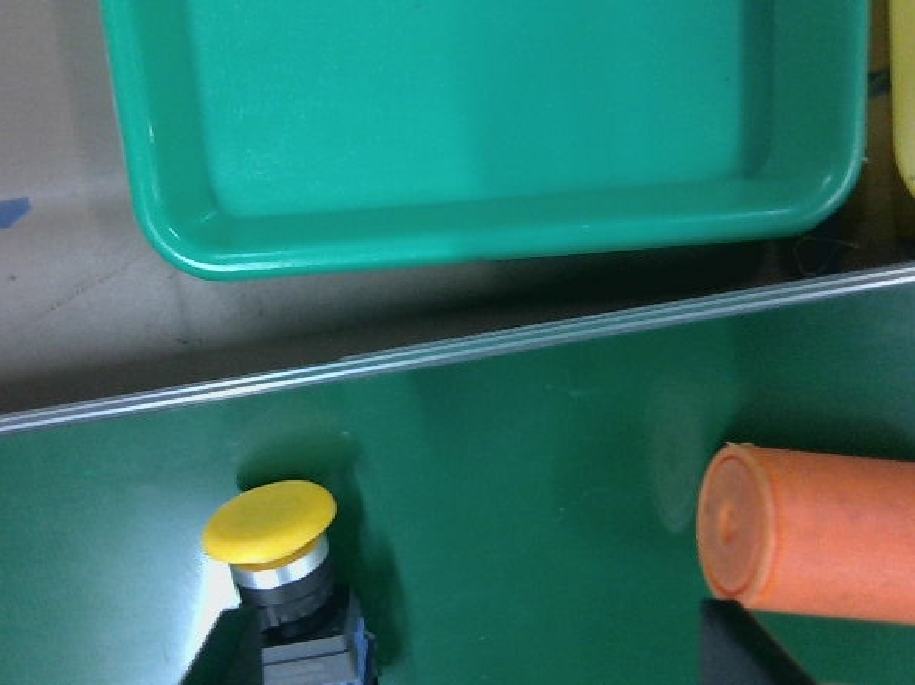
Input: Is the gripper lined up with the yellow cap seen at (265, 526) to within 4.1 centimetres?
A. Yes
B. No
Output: B
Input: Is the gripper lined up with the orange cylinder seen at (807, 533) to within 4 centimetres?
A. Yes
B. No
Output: B
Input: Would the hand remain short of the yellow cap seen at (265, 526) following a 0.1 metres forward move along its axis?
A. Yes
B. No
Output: B
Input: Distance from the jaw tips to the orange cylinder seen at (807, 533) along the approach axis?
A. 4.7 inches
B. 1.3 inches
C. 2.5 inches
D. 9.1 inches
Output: B
